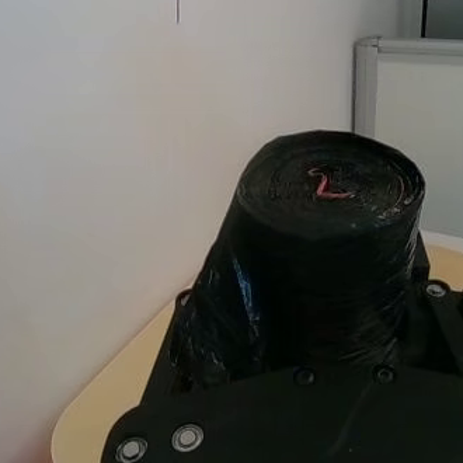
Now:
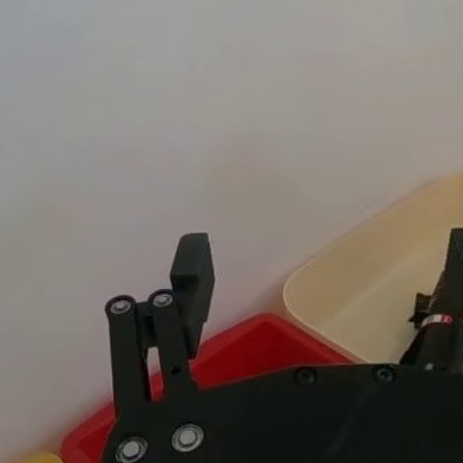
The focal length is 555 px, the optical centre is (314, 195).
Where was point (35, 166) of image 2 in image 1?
out of view
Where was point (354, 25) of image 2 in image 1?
[99, 81]
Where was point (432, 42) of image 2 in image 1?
[211, 85]
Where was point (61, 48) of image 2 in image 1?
out of view
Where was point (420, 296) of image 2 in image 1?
hidden
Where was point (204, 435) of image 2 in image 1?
on the gripper
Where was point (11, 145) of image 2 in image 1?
out of view
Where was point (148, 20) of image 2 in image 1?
out of view
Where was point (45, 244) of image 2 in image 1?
out of view
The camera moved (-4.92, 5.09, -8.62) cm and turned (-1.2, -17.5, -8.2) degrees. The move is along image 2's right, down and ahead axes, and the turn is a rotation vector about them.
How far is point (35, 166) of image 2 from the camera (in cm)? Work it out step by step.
Match in image 1: out of view, so can't triangulate
Estimated depth ≈ 29.6 cm
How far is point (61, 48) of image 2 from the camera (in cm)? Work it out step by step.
Match in image 1: out of view, so can't triangulate
Estimated depth ≈ 29.1 cm
